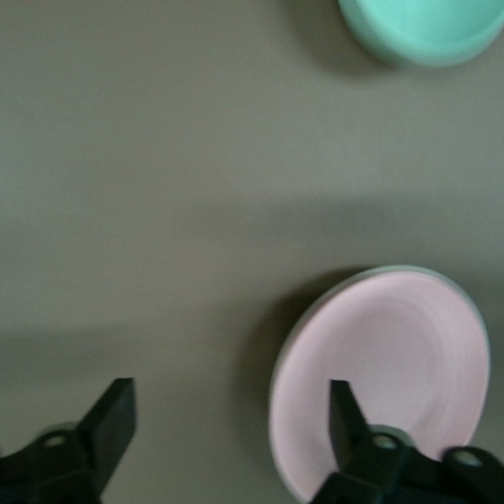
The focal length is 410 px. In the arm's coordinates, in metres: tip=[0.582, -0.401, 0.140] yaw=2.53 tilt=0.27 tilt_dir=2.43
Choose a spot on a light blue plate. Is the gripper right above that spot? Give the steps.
Light blue plate: pixel (422, 32)
Spot straight below the gripper: (191, 320)
Gap right in the picture ≈ 0.168 m
Gap up in the picture ≈ 0.205 m
Picture right, in the arm's axes = (cos(yaw), sin(yaw)) = (cos(2.53), sin(2.53)) = (-0.819, 0.574)
Picture up, in the arm's axes = (-sin(yaw), cos(yaw)) = (-0.574, -0.819)
Move = gap right × picture right + gap up × picture up = 0.168 × (-0.819, 0.574) + 0.205 × (-0.574, -0.819) = (-0.255, -0.071) m
Goal = tip + move = (0.582, -0.401) + (-0.255, -0.071) = (0.327, -0.472) m
Distance to move = √((-0.255)² + (-0.071)²) = 0.265 m
Lined up (within 0.02 m)? 0.265 ≥ 0.02, so no
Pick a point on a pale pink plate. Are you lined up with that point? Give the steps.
Pale pink plate: pixel (398, 331)
Spot straight below the gripper: (191, 320)
Gap right in the picture ≈ 0.159 m
Gap up in the picture ≈ -0.017 m
Picture right, in the arm's axes = (cos(yaw), sin(yaw)) = (cos(2.53), sin(2.53)) = (-0.819, 0.574)
Picture up, in the arm's axes = (-sin(yaw), cos(yaw)) = (-0.574, -0.819)
Move = gap right × picture right + gap up × picture up = 0.159 × (-0.819, 0.574) + (-0.017) × (-0.574, -0.819) = (-0.120, 0.105) m
Goal = tip + move = (0.582, -0.401) + (-0.120, 0.105) = (0.462, -0.296) m
Distance to move = √((-0.120)² + 0.105²) = 0.159 m
Lined up (within 0.02 m)? 0.159 ≥ 0.02, so no
